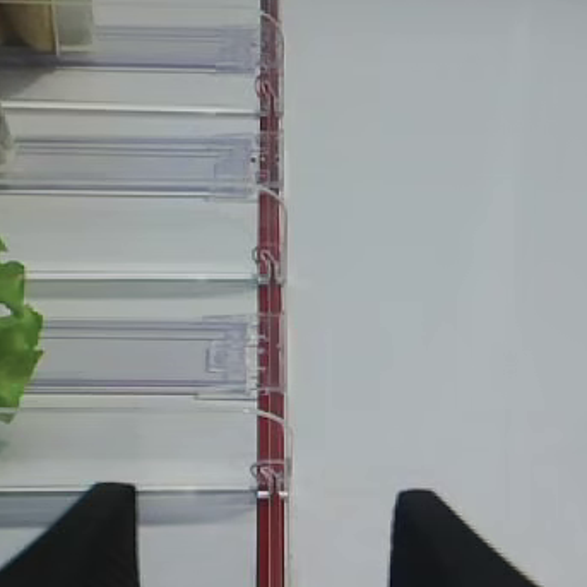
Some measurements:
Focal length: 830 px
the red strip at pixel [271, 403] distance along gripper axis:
20.0 centimeters
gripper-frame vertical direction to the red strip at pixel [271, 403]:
down
